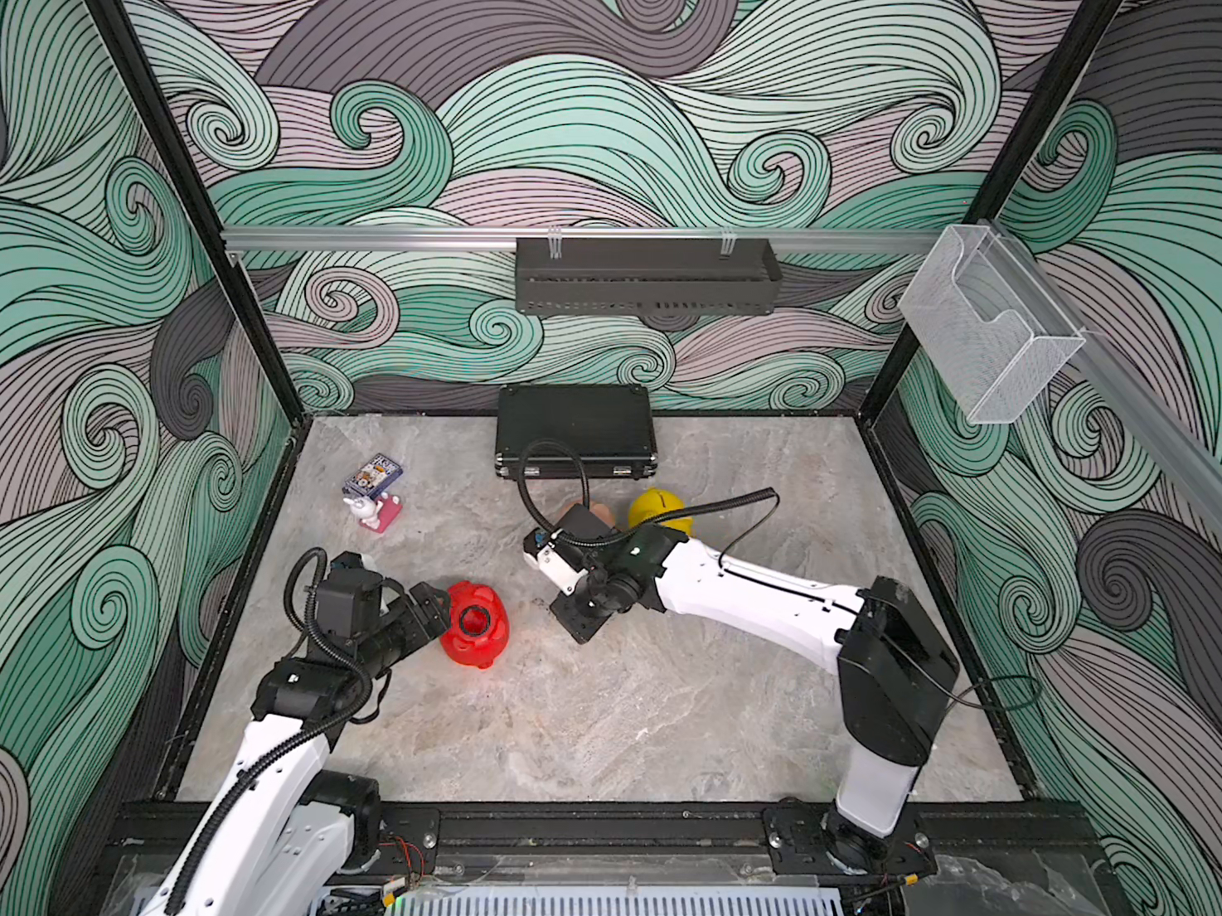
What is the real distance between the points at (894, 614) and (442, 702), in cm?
61.5
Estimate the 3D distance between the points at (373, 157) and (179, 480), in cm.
56.4
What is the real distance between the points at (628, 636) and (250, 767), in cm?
57.2
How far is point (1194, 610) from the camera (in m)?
0.646
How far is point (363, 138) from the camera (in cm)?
87.1
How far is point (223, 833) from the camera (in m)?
0.456
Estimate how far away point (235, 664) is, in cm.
90.2
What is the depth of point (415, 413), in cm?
127.2
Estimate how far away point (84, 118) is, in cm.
72.3
